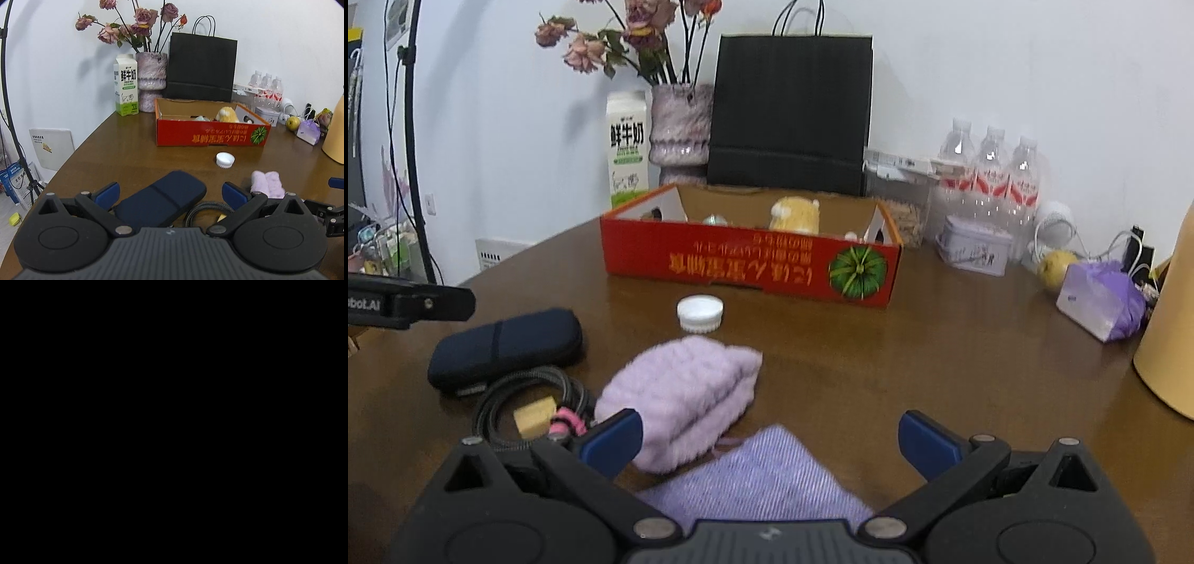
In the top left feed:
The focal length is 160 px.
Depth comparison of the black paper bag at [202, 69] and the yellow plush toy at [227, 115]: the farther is the black paper bag.
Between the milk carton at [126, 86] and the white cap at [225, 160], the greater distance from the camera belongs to the milk carton.
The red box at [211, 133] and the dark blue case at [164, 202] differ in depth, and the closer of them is the dark blue case.
